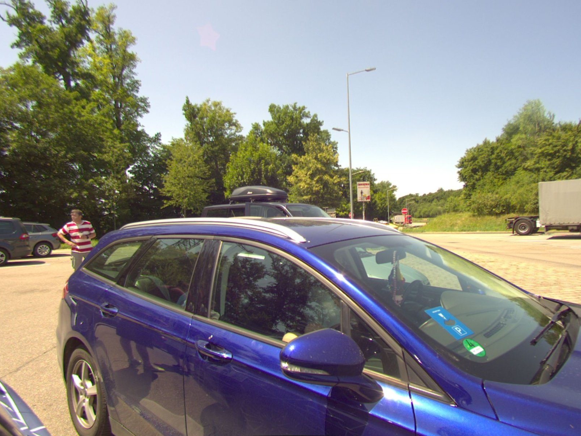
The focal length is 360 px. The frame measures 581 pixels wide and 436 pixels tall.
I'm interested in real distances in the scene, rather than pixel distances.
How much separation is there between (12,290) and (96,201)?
21774mm

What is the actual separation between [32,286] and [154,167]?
34132 millimetres

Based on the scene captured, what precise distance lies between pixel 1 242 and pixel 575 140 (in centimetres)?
4264

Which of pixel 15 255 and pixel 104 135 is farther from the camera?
pixel 104 135

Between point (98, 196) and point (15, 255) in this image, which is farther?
point (98, 196)

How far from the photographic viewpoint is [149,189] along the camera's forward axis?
4032 centimetres

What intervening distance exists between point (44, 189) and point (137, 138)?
549 inches

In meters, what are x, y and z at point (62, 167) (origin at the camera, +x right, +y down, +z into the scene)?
(-15.76, -3.38, 25.33)

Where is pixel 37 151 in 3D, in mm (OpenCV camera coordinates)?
(-17287, -4438, 25049)

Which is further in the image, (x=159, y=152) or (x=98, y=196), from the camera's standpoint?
(x=159, y=152)

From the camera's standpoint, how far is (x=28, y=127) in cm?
2744

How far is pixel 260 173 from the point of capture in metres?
35.0

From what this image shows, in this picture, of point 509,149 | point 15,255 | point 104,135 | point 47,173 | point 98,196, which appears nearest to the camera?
point 15,255

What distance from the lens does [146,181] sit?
1498 inches

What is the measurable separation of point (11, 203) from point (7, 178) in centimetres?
164

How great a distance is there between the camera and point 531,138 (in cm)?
4290

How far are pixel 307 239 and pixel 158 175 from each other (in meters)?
39.1

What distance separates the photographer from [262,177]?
113 feet

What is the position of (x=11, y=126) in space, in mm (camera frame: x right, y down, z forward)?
(-20595, -6534, 27010)

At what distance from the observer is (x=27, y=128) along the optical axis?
83.6ft

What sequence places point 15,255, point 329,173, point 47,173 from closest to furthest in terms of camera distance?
point 15,255, point 329,173, point 47,173

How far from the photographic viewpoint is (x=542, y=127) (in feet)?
136

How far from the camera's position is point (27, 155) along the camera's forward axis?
25712mm
